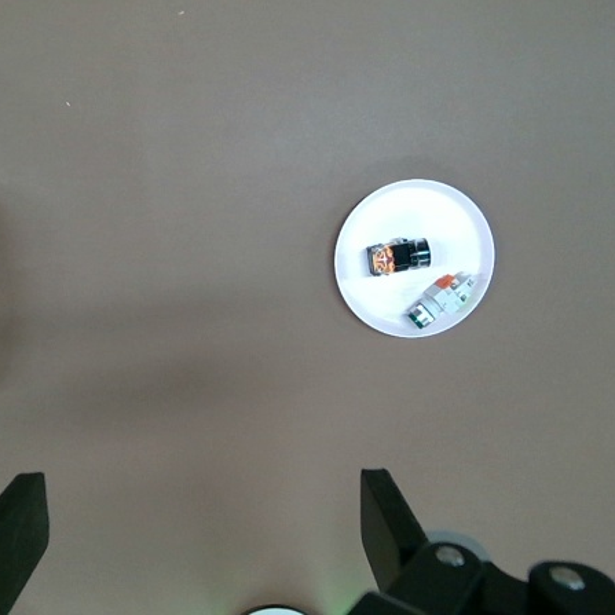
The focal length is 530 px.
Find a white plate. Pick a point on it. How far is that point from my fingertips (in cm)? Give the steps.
Where the fingertips would meet: pixel (203, 480), depth ~ 16.4 cm
White plate: pixel (410, 208), depth ~ 62.1 cm
Ahead = object depth - fingertip depth = 62.1 - 16.4 = 45.7 cm
Right of the fingertips ~ 21.2 cm
Down from the fingertips ~ -15.1 cm
Total distance = sqrt(ahead**2 + right**2 + down**2) = sqrt(45.7**2 + 21.2**2 + (-15.1)**2) = 52.6 cm
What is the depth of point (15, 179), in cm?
63.3
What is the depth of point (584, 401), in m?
0.652
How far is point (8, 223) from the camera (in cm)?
64.1
